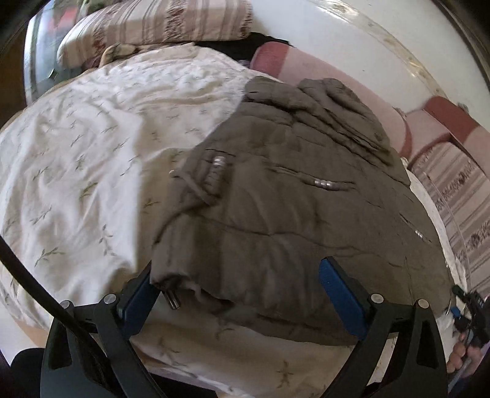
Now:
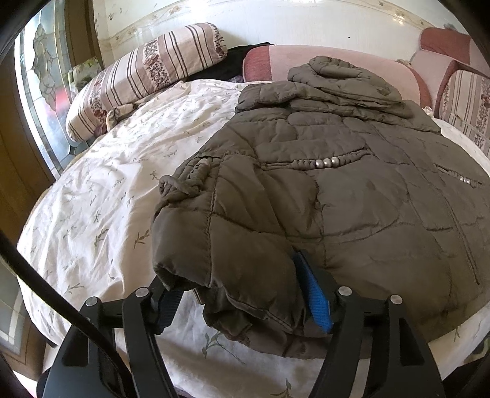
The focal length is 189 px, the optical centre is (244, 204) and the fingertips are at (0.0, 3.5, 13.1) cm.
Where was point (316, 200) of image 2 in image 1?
[315, 214]
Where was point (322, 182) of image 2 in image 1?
[319, 200]
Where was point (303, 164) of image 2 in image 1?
[307, 178]
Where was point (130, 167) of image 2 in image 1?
[125, 116]
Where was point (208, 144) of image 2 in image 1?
[223, 132]
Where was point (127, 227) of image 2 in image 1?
[137, 192]
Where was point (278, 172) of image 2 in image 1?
[285, 177]
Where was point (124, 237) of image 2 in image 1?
[132, 204]
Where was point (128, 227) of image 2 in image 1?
[138, 192]
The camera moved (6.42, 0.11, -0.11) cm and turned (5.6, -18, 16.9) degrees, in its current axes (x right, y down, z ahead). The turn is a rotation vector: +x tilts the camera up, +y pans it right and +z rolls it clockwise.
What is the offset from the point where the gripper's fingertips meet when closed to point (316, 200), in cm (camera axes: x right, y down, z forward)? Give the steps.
Same point in image 1: (315, 214)
Lens distortion: small
With the camera's turn undone = (315, 214) rotated by (-5.6, 18, -16.9) degrees = (397, 201)
Shift in x = 397 - 316 = 81 px
Pixels from centre = 397 - 244 = 153 px
Depth = (focal length * move right - pixels from centre * move ahead) / shift = (189 * 6.42 - 153 * (-0.11)) / 81 = (1213.38 - (-16.83)) / 81 = 1230.21 / 81 = 15.2 cm
Right of the camera ≈ 6.2 cm
Down from the camera ≈ -0.3 cm
Offset = (right, down, depth) - fingertips = (6.2, -0.3, 15.2) - (0.0, 3.5, 13.1) = (6.2, -3.8, 2.1) cm
Between the fingers? no
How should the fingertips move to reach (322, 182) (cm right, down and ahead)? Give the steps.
Same point in image 1: (319, 200)
Lens distortion: small
With the camera's turn undone = (319, 200) rotated by (-5.6, 18, -16.9) degrees = (396, 184)
Shift in x = 396 - 322 = 74 px
Pixels from centre = 396 - 244 = 152 px
Depth = (focal length * move right - pixels from centre * move ahead) / shift = (189 * 6.42 - 152 * (-0.11)) / 74 = (1213.38 - (-16.72)) / 74 = 1230.1 / 74 = 16.6 cm
Right of the camera ≈ 7.3 cm
Down from the camera ≈ -2.0 cm
Offset = (right, down, depth) - fingertips = (7.3, -2.0, 16.6) - (0.0, 3.5, 13.1) = (7.3, -5.5, 3.5) cm
Between the fingers? no
